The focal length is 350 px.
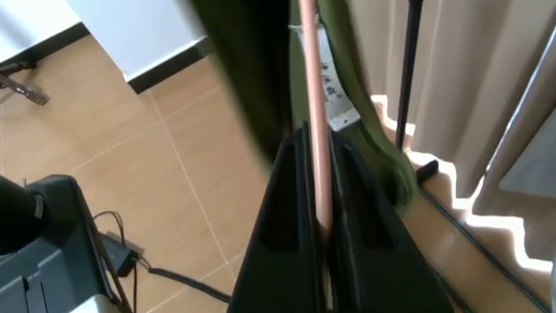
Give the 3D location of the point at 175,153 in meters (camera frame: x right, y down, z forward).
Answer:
(-0.472, -0.012, 1.622)

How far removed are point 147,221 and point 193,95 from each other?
69.3cm

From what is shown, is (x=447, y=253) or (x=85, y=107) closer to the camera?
(x=447, y=253)

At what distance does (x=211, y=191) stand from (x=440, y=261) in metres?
0.893

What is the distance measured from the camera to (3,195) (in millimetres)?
423

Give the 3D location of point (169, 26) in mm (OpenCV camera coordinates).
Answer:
(-558, -670, 1793)

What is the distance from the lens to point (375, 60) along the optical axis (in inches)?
43.21

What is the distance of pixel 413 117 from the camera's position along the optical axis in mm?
1132

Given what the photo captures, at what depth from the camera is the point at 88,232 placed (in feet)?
1.523

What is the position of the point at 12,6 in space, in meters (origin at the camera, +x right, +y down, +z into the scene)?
(-1.588, -0.897, 2.102)

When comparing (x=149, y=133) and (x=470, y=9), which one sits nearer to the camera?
(x=470, y=9)

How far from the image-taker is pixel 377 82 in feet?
3.897

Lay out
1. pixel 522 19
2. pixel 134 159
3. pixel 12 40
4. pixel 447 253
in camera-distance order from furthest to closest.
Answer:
pixel 12 40 → pixel 134 159 → pixel 447 253 → pixel 522 19

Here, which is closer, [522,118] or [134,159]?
[522,118]

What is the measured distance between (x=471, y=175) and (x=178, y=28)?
5.096ft

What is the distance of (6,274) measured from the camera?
436 millimetres

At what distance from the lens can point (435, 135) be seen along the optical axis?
3.752ft

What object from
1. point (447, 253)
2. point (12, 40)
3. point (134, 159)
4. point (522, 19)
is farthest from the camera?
point (12, 40)

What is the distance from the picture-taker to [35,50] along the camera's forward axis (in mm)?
2321

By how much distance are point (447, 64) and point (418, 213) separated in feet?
1.719

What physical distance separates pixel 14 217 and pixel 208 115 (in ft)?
4.286

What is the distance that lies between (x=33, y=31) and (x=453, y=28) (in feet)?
8.229

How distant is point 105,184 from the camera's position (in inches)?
63.91
